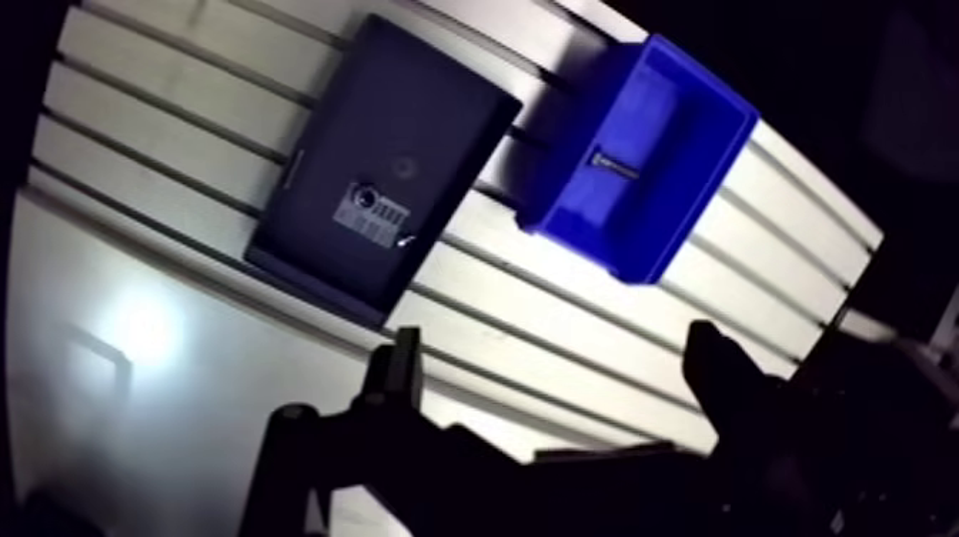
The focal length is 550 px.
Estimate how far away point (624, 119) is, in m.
0.406
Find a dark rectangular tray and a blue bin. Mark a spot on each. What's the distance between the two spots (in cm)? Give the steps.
Dark rectangular tray: at (413, 113), depth ~ 39.2 cm
Blue bin: at (704, 193), depth ~ 36.1 cm
Gap across the image ~ 21.8 cm
Depth gap = 39.2 - 36.1 = 3.1 cm
Total distance = sqrt(gap across the image**2 + depth gap**2) = sqrt(21.8**2 + 3.1**2) = 22.0 cm
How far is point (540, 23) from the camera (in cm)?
37.5
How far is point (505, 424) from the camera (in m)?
0.504
